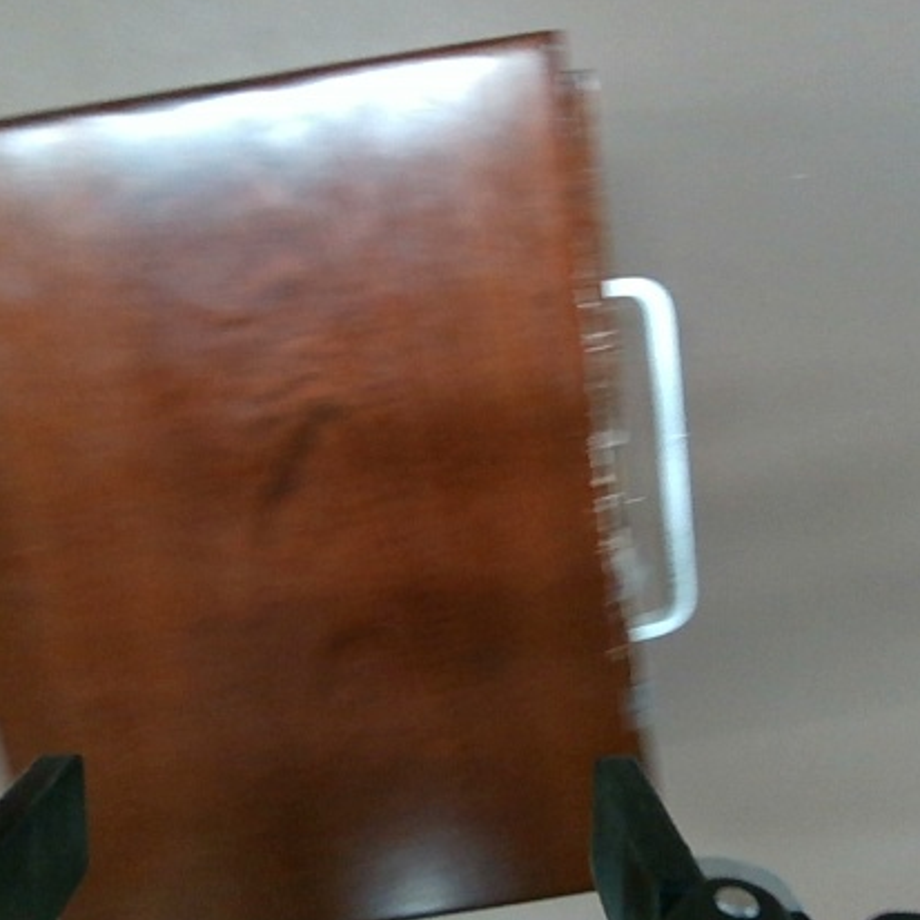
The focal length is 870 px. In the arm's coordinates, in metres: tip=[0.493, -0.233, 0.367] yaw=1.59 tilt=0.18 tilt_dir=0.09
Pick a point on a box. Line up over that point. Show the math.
Box: at (266, 486)
Where the gripper would land: (360, 500)
Offset right in the image: about -0.035 m
Offset up in the image: about 0.007 m
Image right, in the arm's axes = (cos(yaw), sin(yaw)) = (cos(1.59), sin(1.59)) = (-0.019, 1.000)
Image up, in the arm's axes = (-sin(yaw), cos(yaw)) = (-1.000, -0.019)
Move = offset right * image right + offset up * image up = -0.035 * (-0.019, 1.000) + 0.007 * (-1.000, -0.019) = (-0.006, -0.035) m
Goal = tip + move = (0.493, -0.233) + (-0.006, -0.035) = (0.487, -0.268) m
Length of the move = sqrt((-0.006)^2 + (-0.035)^2) = 0.036 m
Lined up before the move (within 0.02 m)? 0.036 >= 0.02, so no
